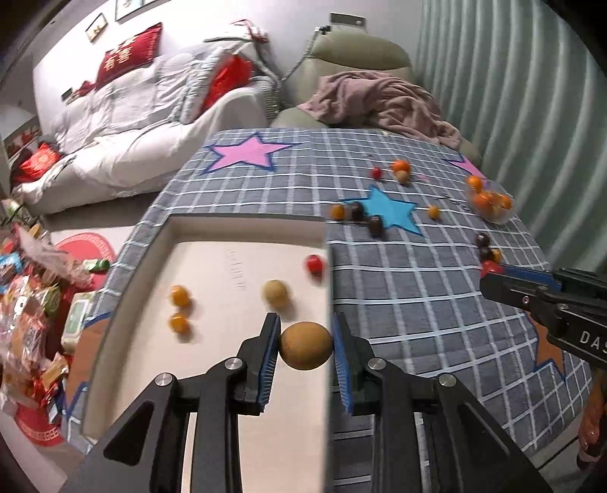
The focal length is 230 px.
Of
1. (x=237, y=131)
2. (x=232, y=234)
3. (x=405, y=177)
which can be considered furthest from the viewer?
(x=237, y=131)

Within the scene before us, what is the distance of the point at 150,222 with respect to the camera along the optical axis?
1.002 feet

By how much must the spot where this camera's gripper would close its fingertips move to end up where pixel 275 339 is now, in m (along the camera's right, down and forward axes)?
(-0.014, 0.002, -0.029)

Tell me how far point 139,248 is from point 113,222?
1.36 meters

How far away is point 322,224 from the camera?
10.75 inches

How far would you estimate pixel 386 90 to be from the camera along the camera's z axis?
2.592ft

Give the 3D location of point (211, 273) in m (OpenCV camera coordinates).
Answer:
(-0.107, 0.016, 0.248)

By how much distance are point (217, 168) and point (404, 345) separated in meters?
0.44

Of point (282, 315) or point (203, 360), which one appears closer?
point (203, 360)

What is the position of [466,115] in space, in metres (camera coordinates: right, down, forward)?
(0.868, -0.783, 0.868)

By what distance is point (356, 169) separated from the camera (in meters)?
0.43

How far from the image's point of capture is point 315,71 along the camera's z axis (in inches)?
42.22

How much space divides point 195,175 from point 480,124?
1.25 m

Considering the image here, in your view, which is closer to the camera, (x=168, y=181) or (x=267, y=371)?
(x=267, y=371)

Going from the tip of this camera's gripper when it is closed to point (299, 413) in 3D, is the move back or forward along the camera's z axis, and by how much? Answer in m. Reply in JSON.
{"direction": "forward", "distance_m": 0.029}

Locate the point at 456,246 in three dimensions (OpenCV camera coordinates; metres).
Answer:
(0.223, -0.020, 0.296)

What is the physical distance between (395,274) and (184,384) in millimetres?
244

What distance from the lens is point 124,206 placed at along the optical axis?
1206mm

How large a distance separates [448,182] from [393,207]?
215 mm

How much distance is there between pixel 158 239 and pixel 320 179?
28.0 centimetres

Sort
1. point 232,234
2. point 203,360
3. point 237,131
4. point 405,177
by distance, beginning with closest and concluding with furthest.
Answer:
1. point 203,360
2. point 232,234
3. point 405,177
4. point 237,131

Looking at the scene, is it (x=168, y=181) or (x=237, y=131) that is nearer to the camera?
(x=237, y=131)

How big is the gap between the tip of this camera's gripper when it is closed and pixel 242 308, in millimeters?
111

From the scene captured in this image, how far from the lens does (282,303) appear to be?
0.21m

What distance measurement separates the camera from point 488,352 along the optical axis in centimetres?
18.8

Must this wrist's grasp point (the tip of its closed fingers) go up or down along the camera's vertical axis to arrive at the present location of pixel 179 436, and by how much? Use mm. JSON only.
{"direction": "down", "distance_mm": 23}

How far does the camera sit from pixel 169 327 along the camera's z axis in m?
0.20
